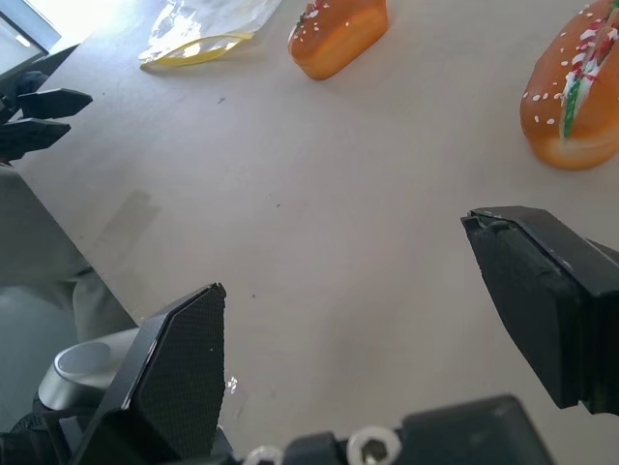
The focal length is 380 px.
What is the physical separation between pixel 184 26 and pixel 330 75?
0.911ft

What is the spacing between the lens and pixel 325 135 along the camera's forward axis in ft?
0.831

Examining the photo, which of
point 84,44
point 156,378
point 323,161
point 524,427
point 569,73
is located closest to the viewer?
point 524,427

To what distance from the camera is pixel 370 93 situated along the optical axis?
251 mm

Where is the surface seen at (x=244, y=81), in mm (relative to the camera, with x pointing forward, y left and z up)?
(338, 54, 133)

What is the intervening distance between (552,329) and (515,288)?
12mm

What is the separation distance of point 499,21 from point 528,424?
0.247 metres

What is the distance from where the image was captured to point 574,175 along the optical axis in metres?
0.166

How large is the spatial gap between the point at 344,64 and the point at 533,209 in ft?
0.737

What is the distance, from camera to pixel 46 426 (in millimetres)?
348

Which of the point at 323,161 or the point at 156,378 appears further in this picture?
the point at 323,161

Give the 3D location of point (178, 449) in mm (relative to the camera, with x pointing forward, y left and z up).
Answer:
(67, 22, -38)

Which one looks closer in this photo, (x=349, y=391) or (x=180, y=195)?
(x=349, y=391)

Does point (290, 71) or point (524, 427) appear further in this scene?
point (290, 71)

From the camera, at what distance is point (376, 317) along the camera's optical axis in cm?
17.6

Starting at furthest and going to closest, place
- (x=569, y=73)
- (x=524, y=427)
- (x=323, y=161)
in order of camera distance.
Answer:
(x=323, y=161) > (x=569, y=73) > (x=524, y=427)

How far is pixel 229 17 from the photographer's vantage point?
0.400 meters

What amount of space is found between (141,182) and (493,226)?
327 mm

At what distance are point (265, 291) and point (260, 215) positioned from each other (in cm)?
5.4

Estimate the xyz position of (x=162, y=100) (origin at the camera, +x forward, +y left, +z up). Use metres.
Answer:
(0.403, 0.151, 0.140)

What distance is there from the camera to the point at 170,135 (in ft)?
1.176

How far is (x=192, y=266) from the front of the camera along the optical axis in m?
0.260

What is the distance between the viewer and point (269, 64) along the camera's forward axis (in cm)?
32.9
